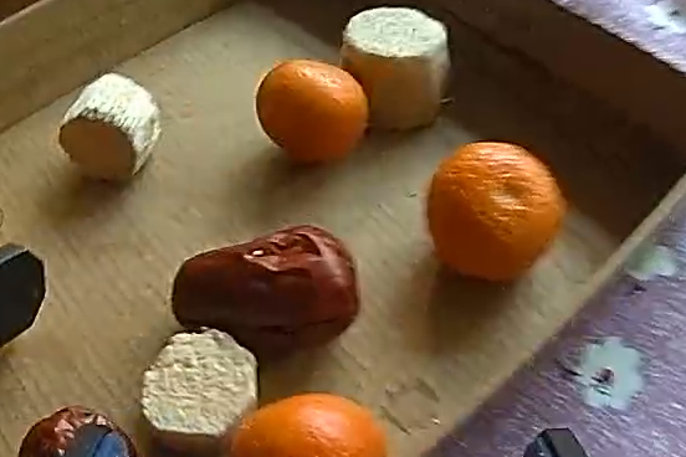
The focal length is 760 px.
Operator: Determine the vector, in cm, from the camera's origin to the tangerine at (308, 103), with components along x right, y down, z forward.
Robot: [-0.4, -4.0, 22.4]
